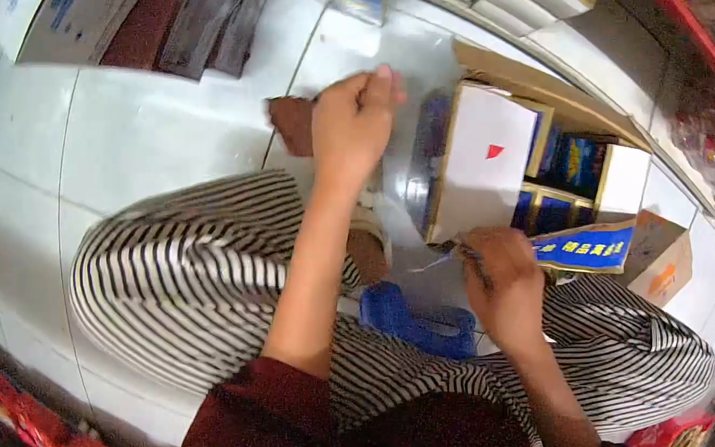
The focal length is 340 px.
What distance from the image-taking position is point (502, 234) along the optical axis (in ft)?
0.90

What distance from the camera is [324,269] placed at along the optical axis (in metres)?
0.23

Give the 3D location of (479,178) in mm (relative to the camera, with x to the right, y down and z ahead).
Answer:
(132, -51, 349)

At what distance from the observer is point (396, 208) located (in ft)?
1.85

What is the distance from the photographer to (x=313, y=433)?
0.27m

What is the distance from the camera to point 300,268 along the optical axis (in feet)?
0.78

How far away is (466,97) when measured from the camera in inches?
13.04

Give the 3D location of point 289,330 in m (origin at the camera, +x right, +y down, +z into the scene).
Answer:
(-0.053, 0.079, 0.240)

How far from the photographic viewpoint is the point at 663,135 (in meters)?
0.44

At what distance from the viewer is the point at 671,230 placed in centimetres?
46.7

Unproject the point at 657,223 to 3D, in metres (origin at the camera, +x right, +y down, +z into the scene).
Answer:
(0.595, -0.019, 0.475)

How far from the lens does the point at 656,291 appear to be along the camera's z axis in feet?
1.49
